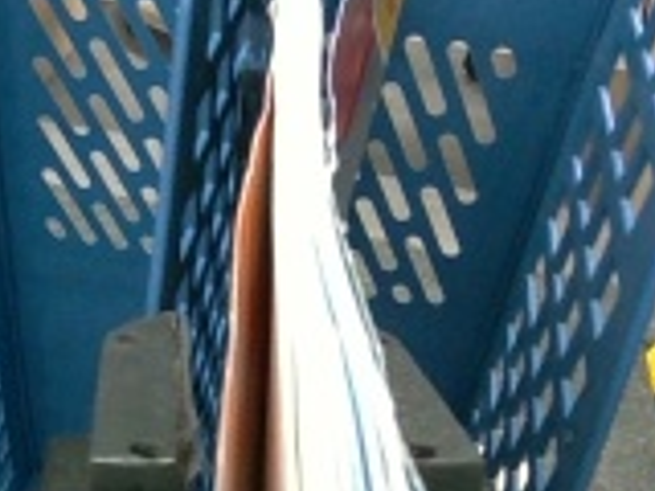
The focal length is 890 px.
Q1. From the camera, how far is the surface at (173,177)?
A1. The camera is 0.159 meters from the surface at (173,177).

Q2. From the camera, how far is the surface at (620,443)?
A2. The camera is 1.311 meters from the surface at (620,443).

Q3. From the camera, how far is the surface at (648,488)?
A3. The camera is 1.247 meters from the surface at (648,488).

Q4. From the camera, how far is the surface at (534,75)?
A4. The camera is 0.240 meters from the surface at (534,75).

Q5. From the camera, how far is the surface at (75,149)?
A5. The camera is 0.268 meters from the surface at (75,149).

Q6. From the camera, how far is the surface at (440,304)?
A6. The camera is 0.284 meters from the surface at (440,304).

